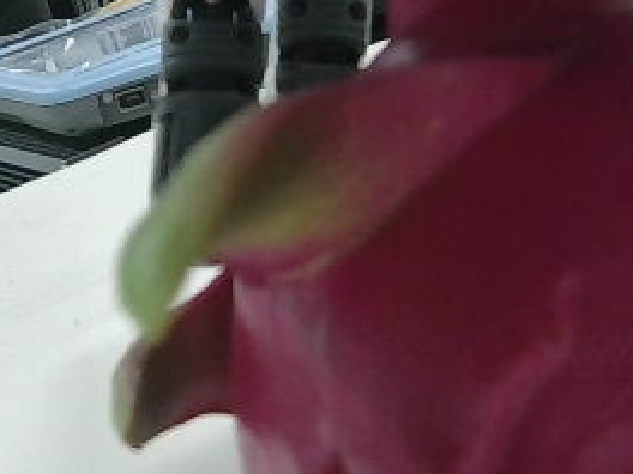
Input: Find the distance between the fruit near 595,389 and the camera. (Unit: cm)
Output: Approximately 9.1 cm.
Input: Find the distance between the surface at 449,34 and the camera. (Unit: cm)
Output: Approximately 10.7 cm.
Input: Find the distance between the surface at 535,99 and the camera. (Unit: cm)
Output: Approximately 9.9 cm.
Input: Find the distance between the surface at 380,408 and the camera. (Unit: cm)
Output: Approximately 9.6 cm.
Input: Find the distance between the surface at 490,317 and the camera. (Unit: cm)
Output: Approximately 9.5 cm.
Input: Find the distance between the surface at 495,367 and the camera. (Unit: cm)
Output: Approximately 9.3 cm.
